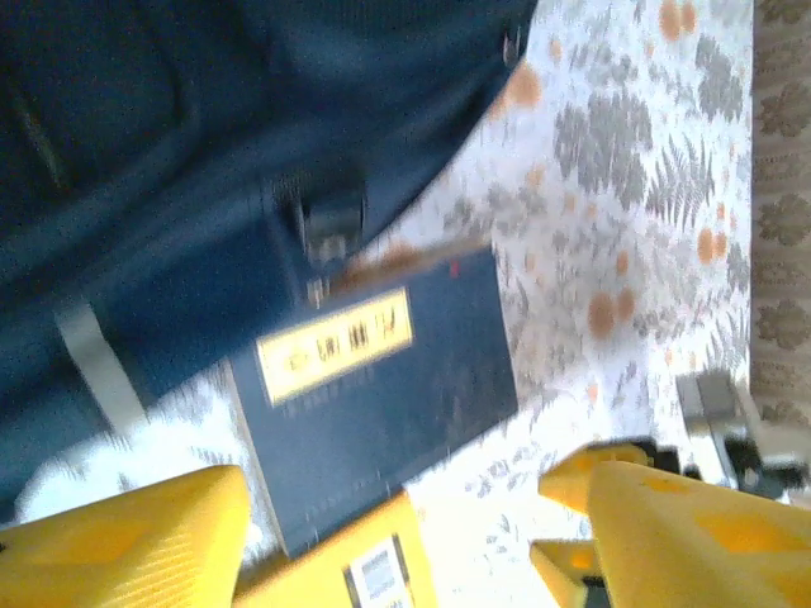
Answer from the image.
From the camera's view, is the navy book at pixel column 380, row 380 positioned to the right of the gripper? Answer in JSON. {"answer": false}
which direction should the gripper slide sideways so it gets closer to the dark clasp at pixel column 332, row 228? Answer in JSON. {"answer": "left"}
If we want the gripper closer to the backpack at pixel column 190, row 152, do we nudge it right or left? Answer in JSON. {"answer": "left"}
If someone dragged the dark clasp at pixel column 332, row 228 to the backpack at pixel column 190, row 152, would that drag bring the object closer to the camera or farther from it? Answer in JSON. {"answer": "closer"}
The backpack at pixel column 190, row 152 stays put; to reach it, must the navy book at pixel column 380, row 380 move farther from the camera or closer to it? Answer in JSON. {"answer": "closer"}
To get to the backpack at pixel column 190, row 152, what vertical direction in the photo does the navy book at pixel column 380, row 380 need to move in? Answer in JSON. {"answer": "up"}
